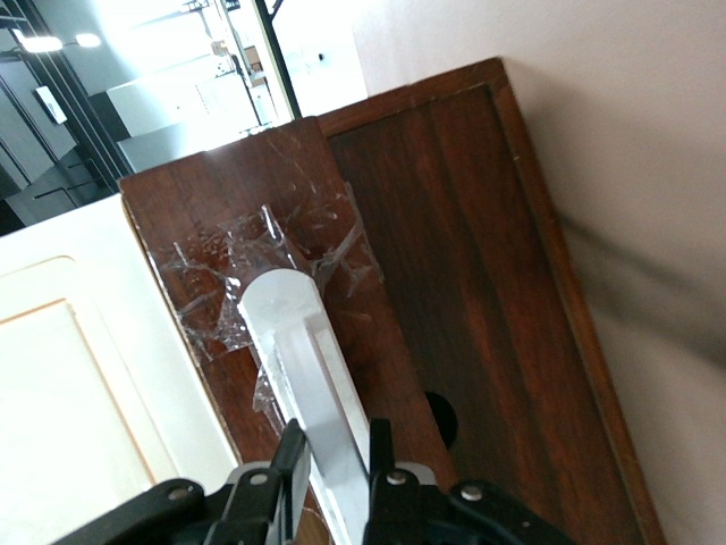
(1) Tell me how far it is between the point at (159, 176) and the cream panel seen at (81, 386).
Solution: 0.118 meters
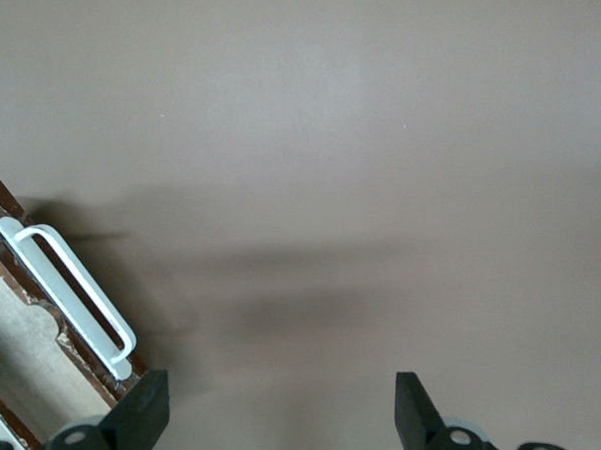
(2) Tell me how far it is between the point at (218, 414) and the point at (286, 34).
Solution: 0.585 meters
